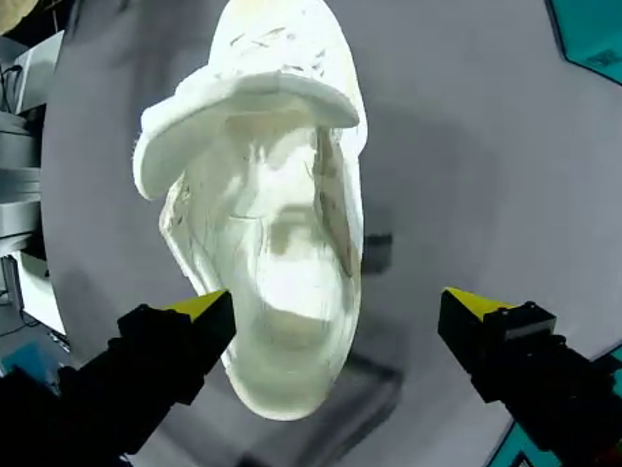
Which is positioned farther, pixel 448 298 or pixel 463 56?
pixel 463 56

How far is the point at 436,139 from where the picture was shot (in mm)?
207

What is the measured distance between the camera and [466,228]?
218 mm

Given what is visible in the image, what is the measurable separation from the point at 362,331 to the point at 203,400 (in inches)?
7.83

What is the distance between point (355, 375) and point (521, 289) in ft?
0.589

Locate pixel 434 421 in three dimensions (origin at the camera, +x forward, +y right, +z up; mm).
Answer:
(257, 132, -222)

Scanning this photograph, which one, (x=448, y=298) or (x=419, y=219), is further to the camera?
(x=419, y=219)

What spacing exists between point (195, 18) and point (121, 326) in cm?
26.5

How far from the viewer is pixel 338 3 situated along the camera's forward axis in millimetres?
190

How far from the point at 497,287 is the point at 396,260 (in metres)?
0.107

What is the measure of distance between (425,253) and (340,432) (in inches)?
8.66

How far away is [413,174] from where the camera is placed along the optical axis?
8.40 inches

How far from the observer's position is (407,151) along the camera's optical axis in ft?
0.690

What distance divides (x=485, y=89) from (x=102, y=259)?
40.8 centimetres

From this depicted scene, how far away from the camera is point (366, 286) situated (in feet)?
0.763

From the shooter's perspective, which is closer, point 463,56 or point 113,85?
point 463,56

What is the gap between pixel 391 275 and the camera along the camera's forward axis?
229mm

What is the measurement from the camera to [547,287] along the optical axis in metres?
0.222

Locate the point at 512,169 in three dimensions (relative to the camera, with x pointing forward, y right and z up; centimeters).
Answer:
(20.5, 17.7, 5.1)

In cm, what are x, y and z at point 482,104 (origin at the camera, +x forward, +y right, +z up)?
(19.7, 14.7, 10.7)

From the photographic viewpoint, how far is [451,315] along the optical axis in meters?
0.099
